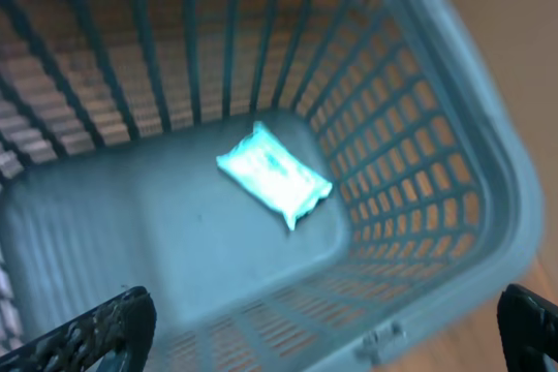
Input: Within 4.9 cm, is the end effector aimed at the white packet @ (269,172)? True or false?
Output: false
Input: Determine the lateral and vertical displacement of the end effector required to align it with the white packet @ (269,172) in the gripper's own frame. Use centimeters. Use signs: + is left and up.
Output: 7.4, -9.5
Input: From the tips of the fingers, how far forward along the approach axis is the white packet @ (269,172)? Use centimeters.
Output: 31.2
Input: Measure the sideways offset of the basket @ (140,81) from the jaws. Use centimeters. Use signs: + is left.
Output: 17.6
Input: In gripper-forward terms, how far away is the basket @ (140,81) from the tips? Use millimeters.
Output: 251
